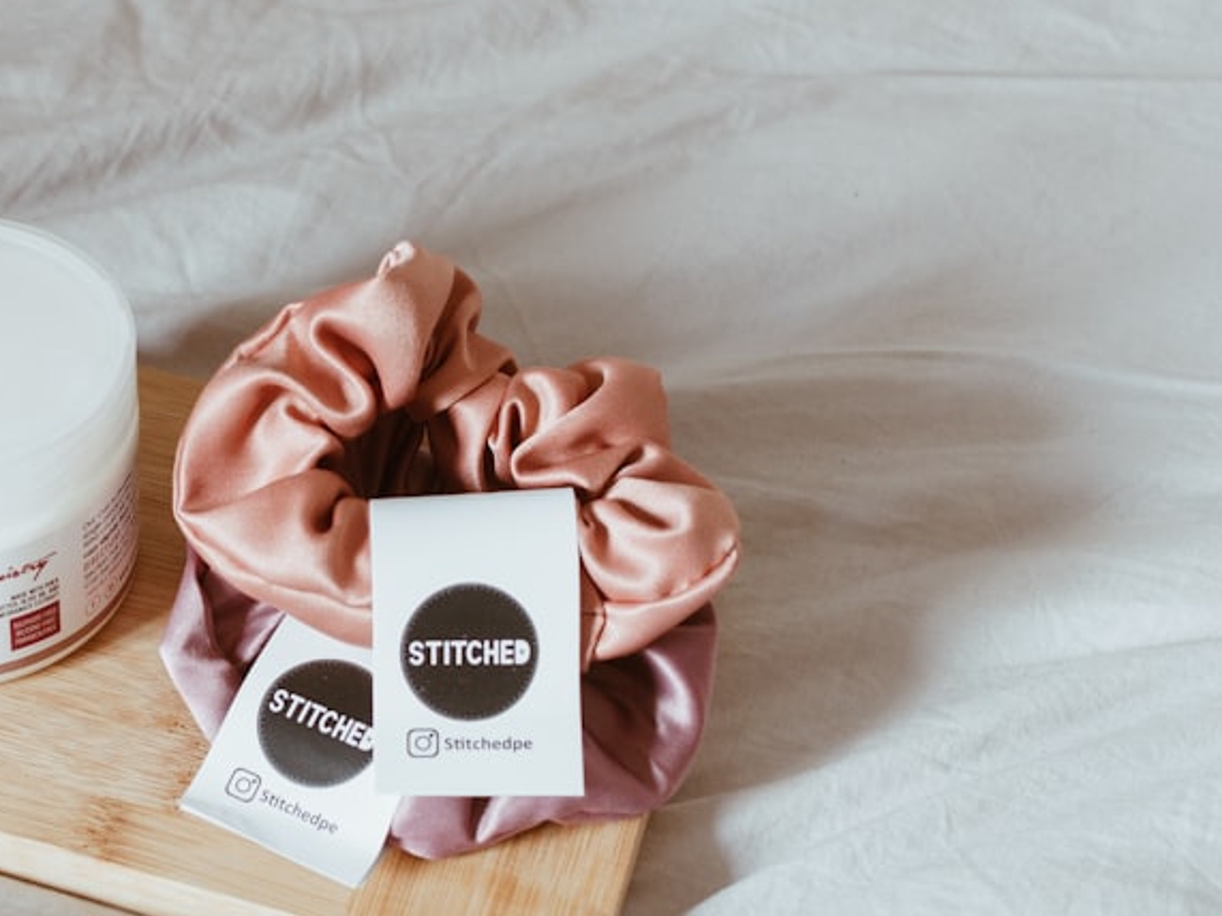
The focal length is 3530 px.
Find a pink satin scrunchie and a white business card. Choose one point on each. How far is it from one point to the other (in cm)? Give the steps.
Pink satin scrunchie: pixel (444, 437), depth: about 77.9 cm
White business card: pixel (476, 645), depth: about 75.2 cm
Gap across the image: about 4.6 cm
Depth gap = 77.9 - 75.2 = 2.7 cm
Straight-line distance = sqrt(gap across the image^2 + depth gap^2) = sqrt(4.6^2 + 2.7^2) = 5.3 cm
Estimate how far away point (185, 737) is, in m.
0.80
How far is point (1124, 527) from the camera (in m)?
0.83
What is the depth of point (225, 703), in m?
0.79
